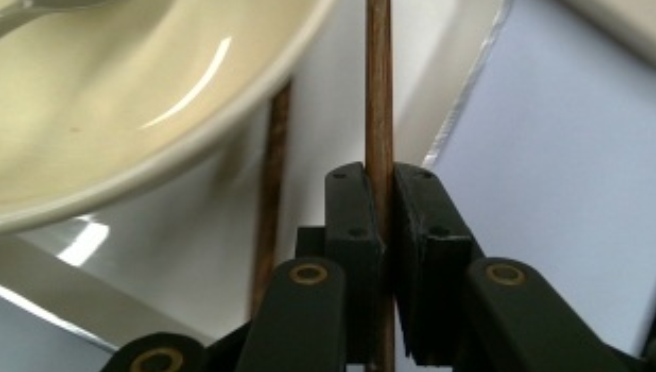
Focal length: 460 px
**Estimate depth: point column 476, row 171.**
141 millimeters

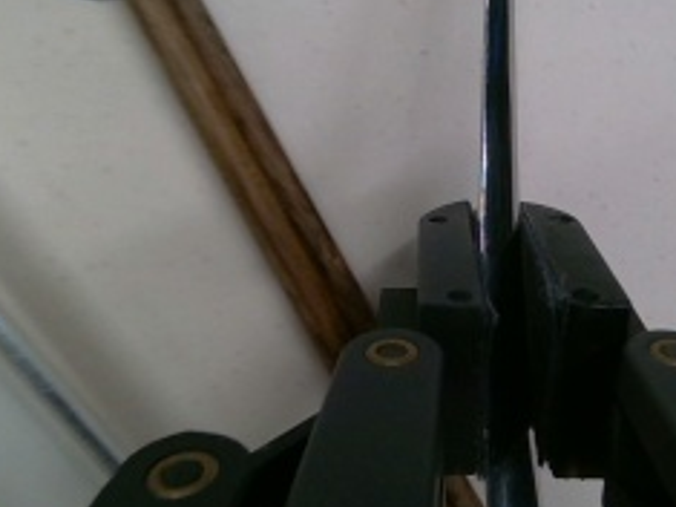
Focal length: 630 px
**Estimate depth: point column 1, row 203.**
100 millimeters

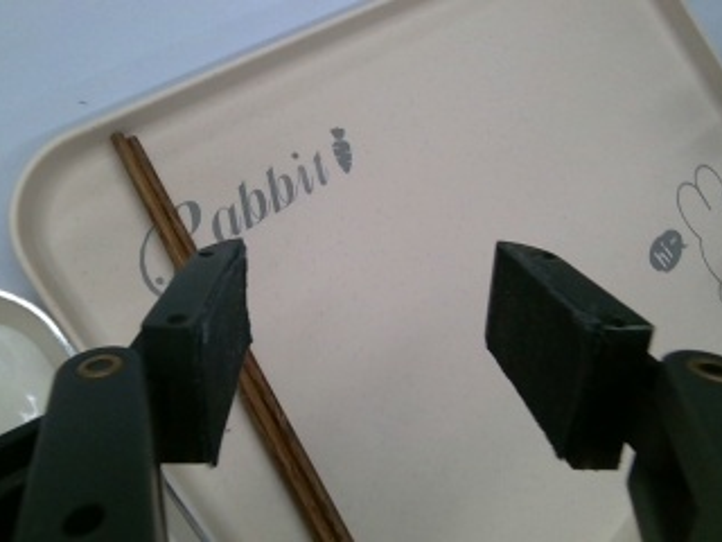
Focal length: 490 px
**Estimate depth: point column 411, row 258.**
213 millimeters

